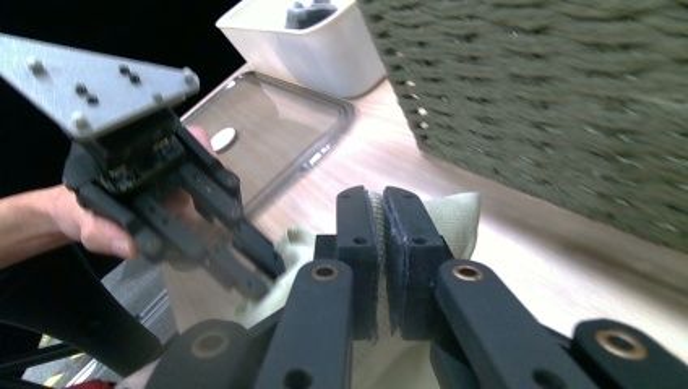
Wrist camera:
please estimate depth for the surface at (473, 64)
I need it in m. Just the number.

0.148

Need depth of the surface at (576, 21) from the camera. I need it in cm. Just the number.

10.5

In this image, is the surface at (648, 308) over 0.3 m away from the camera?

No.

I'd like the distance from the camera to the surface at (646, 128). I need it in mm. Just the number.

112

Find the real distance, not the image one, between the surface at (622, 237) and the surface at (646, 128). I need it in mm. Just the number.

58

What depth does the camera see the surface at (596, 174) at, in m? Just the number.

0.139

